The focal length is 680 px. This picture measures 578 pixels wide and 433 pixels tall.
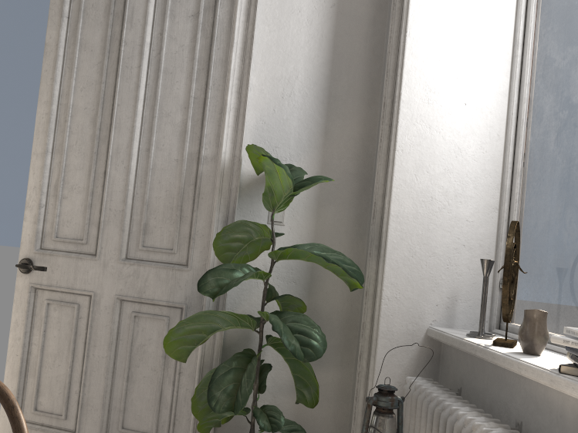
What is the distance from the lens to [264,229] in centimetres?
280

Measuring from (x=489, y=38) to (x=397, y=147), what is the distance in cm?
61

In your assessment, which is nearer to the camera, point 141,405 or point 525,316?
point 525,316

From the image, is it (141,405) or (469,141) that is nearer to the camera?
(469,141)

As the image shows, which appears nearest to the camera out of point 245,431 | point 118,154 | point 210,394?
point 210,394

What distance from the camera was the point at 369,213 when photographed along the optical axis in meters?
3.18

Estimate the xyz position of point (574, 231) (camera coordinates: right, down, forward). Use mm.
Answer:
(964, 51, 2342)

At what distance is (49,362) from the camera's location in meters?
3.33

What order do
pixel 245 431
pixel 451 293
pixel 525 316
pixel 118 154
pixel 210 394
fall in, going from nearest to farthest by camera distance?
pixel 525 316, pixel 210 394, pixel 451 293, pixel 245 431, pixel 118 154

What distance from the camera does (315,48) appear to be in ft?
10.5

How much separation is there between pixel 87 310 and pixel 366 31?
6.18 feet

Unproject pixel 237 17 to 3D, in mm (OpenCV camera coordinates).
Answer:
(-238, -917, 3143)

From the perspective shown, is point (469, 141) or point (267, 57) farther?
point (267, 57)

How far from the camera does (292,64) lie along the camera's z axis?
10.4ft

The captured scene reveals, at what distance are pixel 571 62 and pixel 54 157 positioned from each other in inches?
94.4

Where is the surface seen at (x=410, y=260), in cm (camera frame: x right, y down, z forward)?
(50, 18, 281)

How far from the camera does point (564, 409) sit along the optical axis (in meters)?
1.83

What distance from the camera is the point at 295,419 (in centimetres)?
310

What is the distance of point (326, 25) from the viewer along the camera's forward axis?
3200mm

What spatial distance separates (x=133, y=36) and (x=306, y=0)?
2.81ft

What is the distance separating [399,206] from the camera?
2.82 metres

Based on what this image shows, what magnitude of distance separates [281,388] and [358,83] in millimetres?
1450

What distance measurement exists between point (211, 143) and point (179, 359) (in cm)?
99
